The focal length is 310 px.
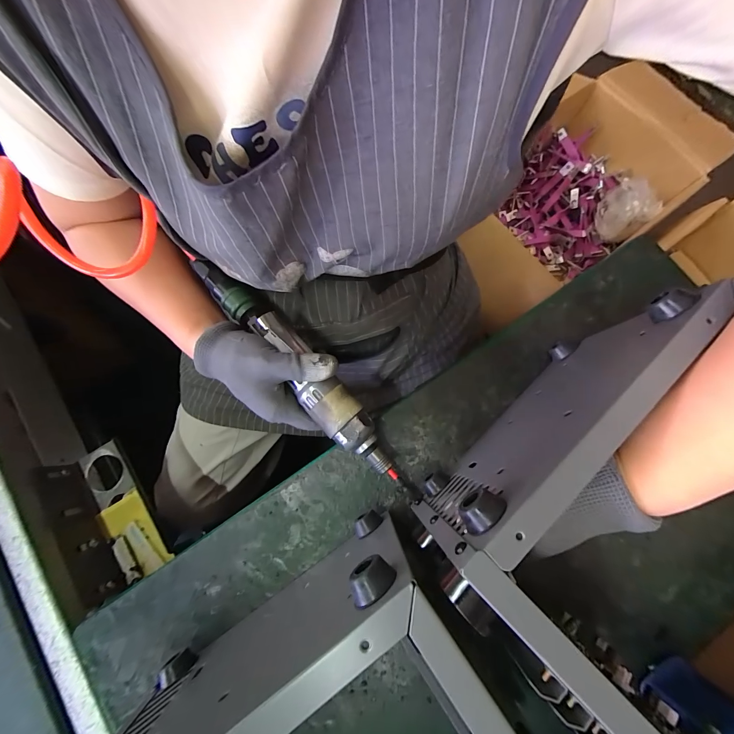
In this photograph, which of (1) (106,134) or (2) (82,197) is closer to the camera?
(1) (106,134)

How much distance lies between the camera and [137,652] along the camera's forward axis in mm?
261

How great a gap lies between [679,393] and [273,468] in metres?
0.62

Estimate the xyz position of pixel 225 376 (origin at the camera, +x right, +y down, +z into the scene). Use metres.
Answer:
(-0.124, 0.009, 0.276)

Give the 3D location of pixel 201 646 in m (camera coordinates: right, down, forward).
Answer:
(-0.138, 0.233, 0.261)

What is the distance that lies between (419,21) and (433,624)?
0.878 feet

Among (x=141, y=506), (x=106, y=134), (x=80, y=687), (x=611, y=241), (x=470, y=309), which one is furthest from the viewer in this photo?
(x=611, y=241)

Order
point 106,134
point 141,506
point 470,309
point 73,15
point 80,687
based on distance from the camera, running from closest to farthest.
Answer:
1. point 73,15
2. point 106,134
3. point 80,687
4. point 141,506
5. point 470,309

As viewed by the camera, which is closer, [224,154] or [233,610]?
[224,154]

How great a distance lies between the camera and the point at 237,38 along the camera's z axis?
0.475 ft

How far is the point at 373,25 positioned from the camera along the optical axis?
0.14 m

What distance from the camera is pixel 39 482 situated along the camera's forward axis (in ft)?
1.06

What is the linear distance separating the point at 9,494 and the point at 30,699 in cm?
16.6

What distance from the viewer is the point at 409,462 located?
0.993 ft

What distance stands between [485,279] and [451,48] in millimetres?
432

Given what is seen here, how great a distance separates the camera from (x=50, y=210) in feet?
0.94

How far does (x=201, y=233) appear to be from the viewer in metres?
0.23

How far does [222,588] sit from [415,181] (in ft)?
1.17

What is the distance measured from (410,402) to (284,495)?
5.87 inches

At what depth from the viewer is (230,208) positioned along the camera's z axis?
0.579ft

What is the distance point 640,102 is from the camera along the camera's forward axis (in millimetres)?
609

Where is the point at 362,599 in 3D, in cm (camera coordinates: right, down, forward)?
(-0.2, 11.6, 15.7)

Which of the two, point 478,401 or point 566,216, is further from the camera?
point 566,216
